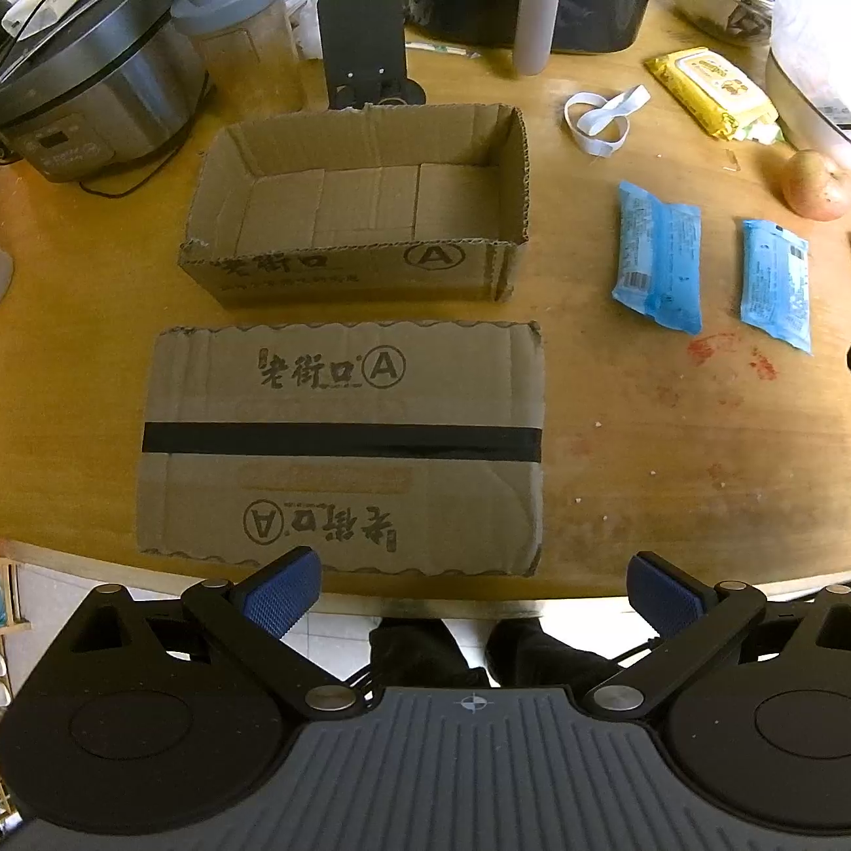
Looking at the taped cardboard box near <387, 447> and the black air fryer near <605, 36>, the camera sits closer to the taped cardboard box.
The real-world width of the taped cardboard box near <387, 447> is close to 0.125 m.
